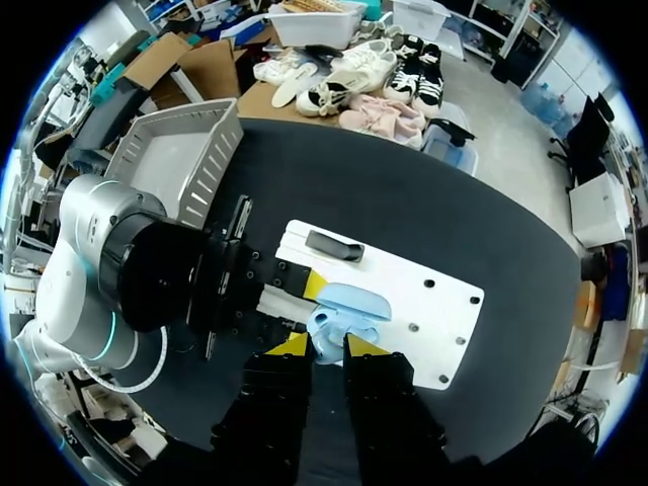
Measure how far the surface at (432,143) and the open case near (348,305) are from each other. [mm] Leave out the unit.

1129

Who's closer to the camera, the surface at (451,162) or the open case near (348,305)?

open case near (348,305)

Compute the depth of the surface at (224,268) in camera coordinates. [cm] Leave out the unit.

13.8

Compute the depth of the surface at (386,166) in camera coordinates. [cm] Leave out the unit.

29.2

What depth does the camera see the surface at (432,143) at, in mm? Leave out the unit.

909

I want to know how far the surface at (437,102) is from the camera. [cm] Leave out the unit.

51.4

